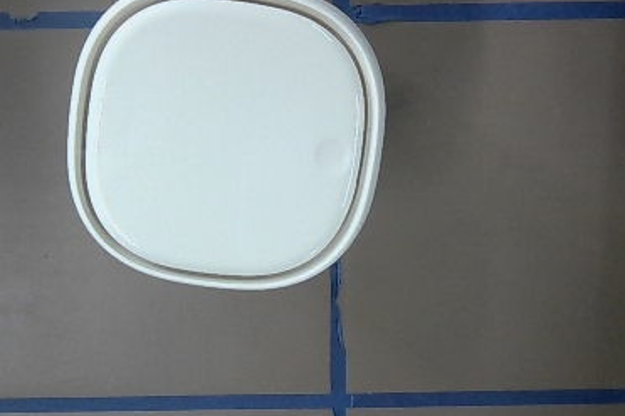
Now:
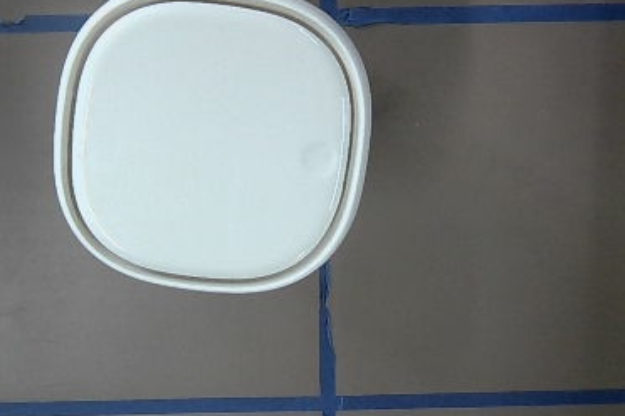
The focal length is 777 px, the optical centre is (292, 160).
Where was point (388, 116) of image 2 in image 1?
[400, 114]
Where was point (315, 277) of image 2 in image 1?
[326, 275]
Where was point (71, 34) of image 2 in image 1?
[85, 31]
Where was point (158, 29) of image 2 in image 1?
[172, 25]
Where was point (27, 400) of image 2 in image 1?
[38, 395]
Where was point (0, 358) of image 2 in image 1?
[12, 353]
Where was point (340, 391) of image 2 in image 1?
[350, 389]
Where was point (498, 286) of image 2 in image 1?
[509, 284]
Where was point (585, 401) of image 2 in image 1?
[596, 401]
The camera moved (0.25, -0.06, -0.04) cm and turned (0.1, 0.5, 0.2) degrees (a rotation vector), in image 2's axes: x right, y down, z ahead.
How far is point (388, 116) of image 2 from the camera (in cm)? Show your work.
Same point in image 1: (400, 114)
Lens distortion: small
With the camera's turn undone = (400, 114) rotated by (-0.1, -0.5, -0.2) degrees = (393, 115)
Disparity in x = 393 - 388 = 5 px, too small to triangulate
Depth by eye ≈ 45.5 cm
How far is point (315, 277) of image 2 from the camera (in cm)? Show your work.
Same point in image 1: (326, 275)
Lens distortion: small
With the camera's turn undone = (326, 275) rotated by (-0.1, -0.5, -0.2) degrees = (320, 276)
Disparity in x = 320 - 315 = 5 px, too small to triangulate
Depth by eye ≈ 47.3 cm
